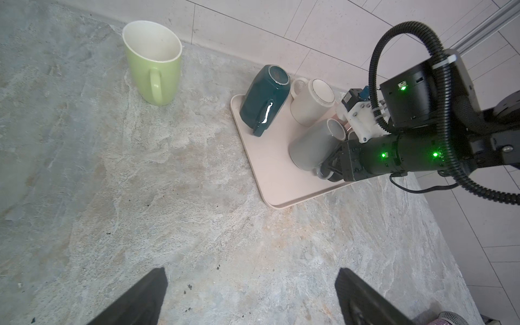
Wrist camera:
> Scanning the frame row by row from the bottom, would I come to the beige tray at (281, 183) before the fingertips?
No.
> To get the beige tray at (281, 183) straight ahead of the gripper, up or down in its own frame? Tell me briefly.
Shift down.
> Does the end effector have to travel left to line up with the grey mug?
no
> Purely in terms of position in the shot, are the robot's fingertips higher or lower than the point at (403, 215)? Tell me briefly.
The robot's fingertips are lower in the shot.
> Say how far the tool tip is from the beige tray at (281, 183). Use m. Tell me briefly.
0.307 meters.
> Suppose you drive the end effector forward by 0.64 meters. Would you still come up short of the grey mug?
no
